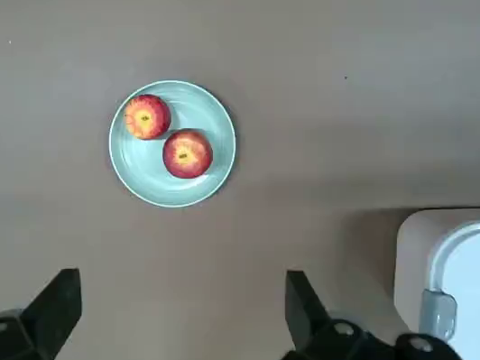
Q1. Lining up with the green plate at (136, 159) — what's the left/right and up/down move for the gripper? Tell me briefly.
A1. Shift it 10.8 cm to the left and 0.2 cm up.

Q2. How much should the hand move up or down, in its own frame, to line up with the apple at (187, 152)? Tell me briefly.
A2. 2.0 cm up relative to the gripper axis.

